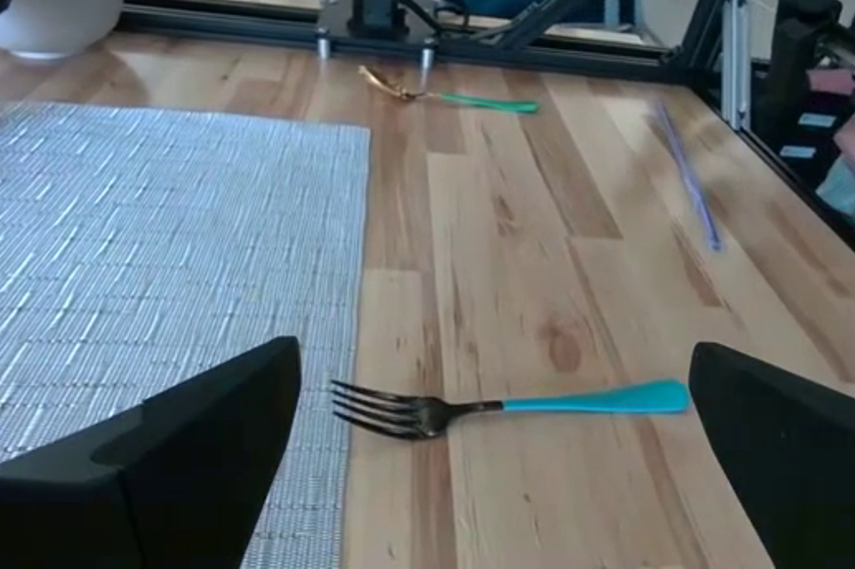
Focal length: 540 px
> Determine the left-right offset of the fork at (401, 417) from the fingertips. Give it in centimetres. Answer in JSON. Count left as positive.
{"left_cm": 4}
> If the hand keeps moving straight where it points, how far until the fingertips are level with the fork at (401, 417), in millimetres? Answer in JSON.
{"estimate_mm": 107}
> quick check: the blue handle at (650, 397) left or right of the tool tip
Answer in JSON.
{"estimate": "right"}
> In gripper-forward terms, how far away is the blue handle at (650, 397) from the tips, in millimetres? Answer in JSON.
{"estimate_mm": 133}
